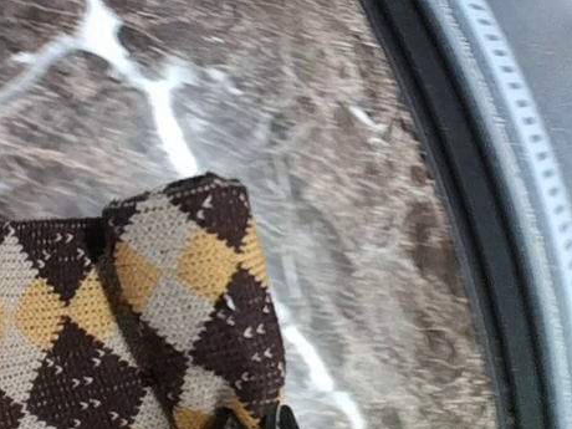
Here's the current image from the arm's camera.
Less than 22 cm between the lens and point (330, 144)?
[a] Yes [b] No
a
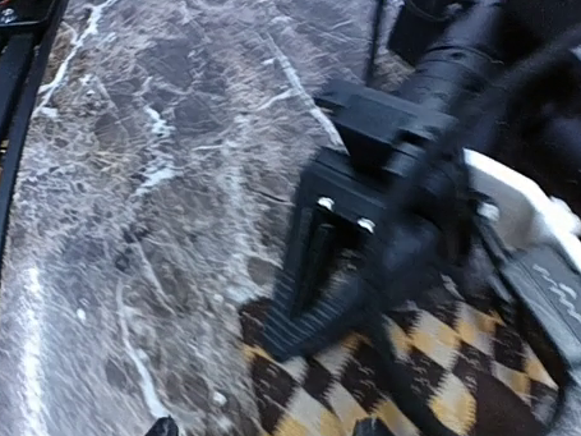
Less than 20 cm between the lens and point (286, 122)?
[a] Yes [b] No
b
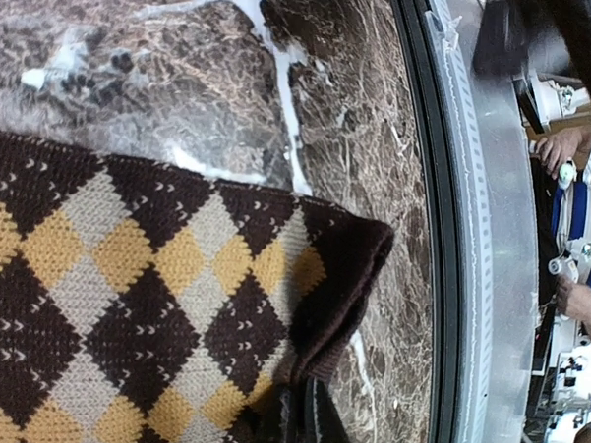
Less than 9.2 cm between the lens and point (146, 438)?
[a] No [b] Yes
b
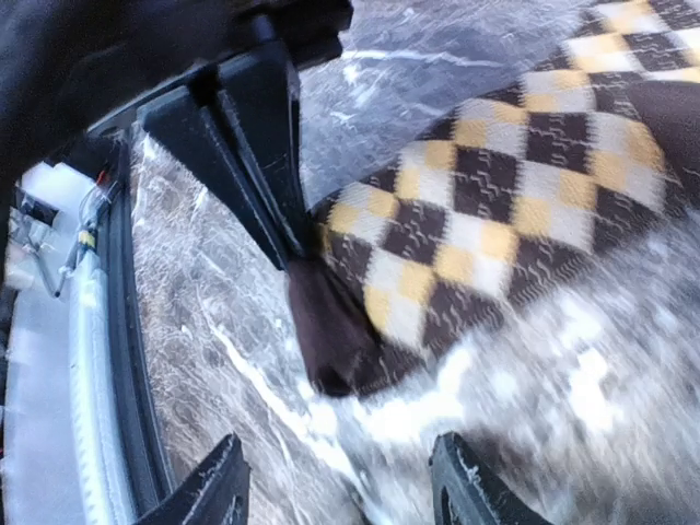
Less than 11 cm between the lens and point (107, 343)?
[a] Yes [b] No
b
